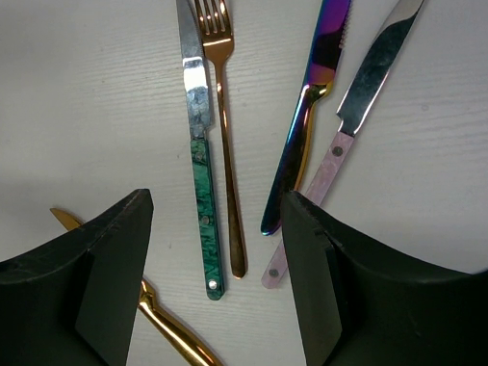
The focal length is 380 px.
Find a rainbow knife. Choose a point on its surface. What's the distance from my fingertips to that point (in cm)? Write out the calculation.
Where the fingertips would meet: at (214, 198), depth ≈ 14.9 cm
Rainbow knife: at (329, 33), depth ≈ 24.3 cm
Forward = object depth - fingertip depth = 24.3 - 14.9 = 9.4 cm
Right of the fingertips ≈ 7.4 cm
Down from the fingertips ≈ -9.3 cm
Total distance = √(forward² + right² + down²) = √(9.4² + 7.4² + (-9.3)²) = 15.2 cm
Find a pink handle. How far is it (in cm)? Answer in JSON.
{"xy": [334, 158], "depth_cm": 24.1}
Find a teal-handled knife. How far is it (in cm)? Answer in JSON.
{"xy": [192, 54], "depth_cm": 27.9}
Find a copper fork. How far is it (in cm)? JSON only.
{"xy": [214, 20], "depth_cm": 27.2}
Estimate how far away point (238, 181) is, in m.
0.27
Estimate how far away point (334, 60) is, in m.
0.24
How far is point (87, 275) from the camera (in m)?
0.08
